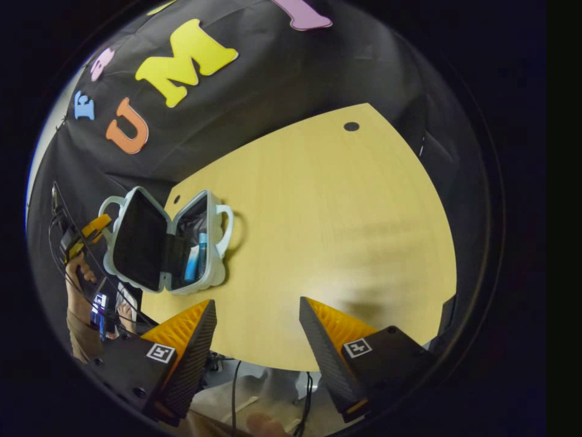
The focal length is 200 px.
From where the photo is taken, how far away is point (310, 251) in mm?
398

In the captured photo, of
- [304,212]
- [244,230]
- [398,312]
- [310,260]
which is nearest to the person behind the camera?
[398,312]

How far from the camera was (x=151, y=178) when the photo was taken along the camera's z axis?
0.925 metres

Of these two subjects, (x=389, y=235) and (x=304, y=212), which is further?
(x=304, y=212)

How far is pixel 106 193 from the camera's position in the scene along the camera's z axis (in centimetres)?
82.1

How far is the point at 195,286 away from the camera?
0.409 m

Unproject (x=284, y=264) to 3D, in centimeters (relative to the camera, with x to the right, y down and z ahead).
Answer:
(-1.3, 11.5, 40.9)

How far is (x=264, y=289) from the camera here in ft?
1.309

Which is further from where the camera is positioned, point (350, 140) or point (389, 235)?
point (350, 140)

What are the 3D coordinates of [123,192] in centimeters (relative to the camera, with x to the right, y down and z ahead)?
(-111.7, -21.9, 91.8)

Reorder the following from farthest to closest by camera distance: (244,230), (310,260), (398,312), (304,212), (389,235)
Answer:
(244,230) > (304,212) > (310,260) > (389,235) > (398,312)

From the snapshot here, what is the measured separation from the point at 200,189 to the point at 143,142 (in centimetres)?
45.2

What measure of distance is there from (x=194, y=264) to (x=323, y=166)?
0.500 metres

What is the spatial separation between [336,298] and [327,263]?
8.3 centimetres

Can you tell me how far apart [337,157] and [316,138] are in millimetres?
135

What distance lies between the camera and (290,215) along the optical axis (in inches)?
18.27

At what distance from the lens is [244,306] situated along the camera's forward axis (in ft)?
1.312

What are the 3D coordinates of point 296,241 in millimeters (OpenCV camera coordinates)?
(14, 59, 423)

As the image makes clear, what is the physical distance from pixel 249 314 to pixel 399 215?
409 millimetres

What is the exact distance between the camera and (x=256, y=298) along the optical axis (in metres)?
0.397

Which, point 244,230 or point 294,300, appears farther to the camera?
point 244,230

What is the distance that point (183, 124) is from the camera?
61.8 cm

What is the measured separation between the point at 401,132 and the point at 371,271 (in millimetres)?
685
